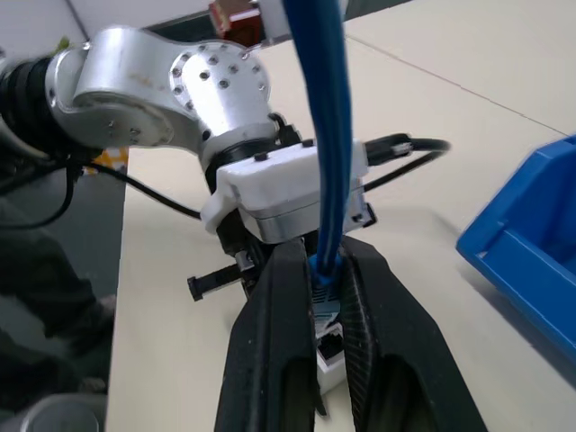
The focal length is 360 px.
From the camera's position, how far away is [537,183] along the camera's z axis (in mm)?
168

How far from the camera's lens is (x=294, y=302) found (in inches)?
2.67

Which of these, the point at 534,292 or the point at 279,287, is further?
the point at 534,292

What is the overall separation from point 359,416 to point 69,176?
0.883 ft

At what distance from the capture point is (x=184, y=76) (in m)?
0.20

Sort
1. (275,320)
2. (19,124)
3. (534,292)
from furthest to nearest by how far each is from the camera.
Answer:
(19,124) → (534,292) → (275,320)

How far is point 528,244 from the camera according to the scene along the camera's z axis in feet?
0.54

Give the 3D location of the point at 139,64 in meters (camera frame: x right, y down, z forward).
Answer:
(-0.080, -0.085, 0.197)

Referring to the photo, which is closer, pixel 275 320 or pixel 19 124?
pixel 275 320

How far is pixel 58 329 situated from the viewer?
902 millimetres

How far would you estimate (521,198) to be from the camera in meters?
0.17

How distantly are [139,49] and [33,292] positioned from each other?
2.742 ft

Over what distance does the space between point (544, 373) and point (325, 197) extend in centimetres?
18.9

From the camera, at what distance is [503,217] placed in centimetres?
17.4

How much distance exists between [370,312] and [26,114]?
0.25 m

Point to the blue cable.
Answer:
(328, 136)

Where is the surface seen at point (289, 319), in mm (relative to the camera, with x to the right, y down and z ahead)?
(1, 19, 64)

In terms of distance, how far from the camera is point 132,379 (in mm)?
226
